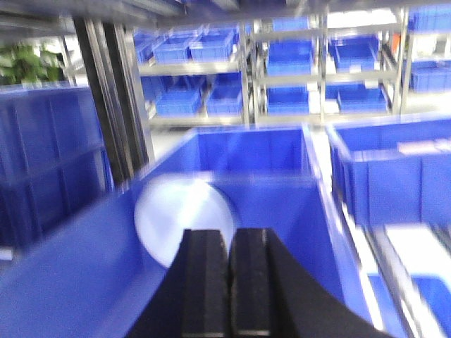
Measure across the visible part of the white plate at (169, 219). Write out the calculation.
True span ~ 16.8 cm
Endpoints: (135, 229), (229, 203)
Apparent span = sqrt((229 - 135)**2 + (229 - 203)**2) = 98 px
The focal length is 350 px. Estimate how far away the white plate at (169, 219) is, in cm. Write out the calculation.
Distance = focal length * true span / apparent span = 350 * 16.8 / 98 = 60.0 cm
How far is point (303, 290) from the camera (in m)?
0.081
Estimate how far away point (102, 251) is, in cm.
51.7
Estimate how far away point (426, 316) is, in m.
0.476
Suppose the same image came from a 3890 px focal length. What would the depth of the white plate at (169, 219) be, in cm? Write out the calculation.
Distance = focal length * true span / apparent span = 3890 * 16.8 / 98 = 666.9 cm
